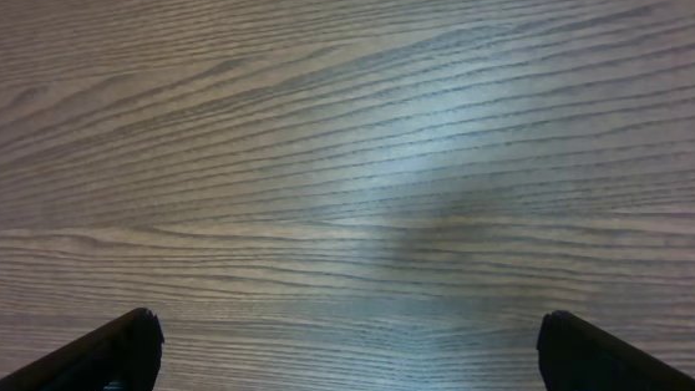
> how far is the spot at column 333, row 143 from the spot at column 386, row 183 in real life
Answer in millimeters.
46
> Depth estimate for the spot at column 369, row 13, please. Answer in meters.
0.26
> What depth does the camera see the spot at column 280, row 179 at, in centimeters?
29
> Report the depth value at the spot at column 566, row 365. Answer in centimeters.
9
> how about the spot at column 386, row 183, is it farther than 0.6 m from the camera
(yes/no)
no
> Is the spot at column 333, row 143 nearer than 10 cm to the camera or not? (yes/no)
no
